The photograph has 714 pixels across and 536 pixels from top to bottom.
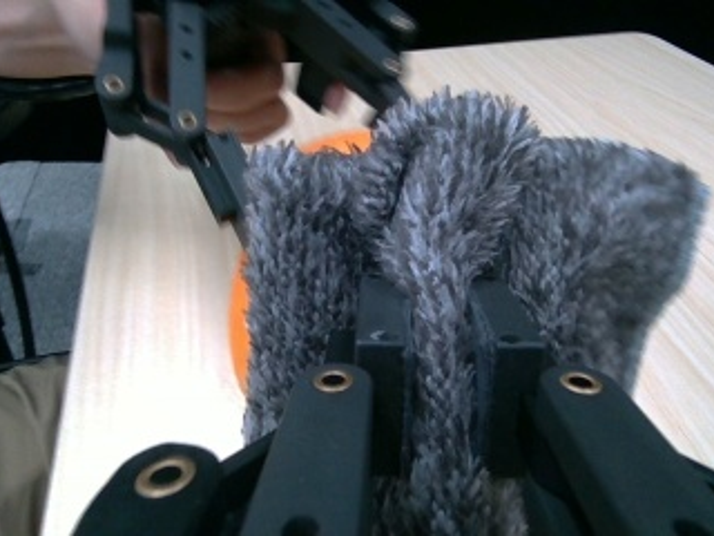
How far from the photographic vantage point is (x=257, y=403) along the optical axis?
0.09 metres

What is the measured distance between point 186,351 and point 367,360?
0.19 m

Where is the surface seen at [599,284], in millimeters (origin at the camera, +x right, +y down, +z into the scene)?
(46, 3, 91)

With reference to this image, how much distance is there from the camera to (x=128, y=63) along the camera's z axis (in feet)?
0.50

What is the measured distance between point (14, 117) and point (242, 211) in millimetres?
293

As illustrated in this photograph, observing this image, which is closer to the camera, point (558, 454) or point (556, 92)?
point (558, 454)

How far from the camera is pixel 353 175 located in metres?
0.09

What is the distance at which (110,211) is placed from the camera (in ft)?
1.06

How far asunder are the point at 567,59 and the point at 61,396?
0.56 meters

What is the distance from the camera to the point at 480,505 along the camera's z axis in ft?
0.25

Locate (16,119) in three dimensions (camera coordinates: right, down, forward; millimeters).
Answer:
(-233, -102, 342)

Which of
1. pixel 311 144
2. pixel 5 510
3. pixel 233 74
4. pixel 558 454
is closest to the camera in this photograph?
pixel 558 454

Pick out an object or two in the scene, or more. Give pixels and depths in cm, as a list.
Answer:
- grey fuzzy cloth (442, 257): 8.3 cm

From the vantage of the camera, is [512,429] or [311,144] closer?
[512,429]

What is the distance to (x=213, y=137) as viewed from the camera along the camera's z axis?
0.485 ft

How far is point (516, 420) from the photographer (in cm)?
7.4

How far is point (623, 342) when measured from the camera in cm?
9.5

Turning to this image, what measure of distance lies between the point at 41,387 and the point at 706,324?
40.9 cm
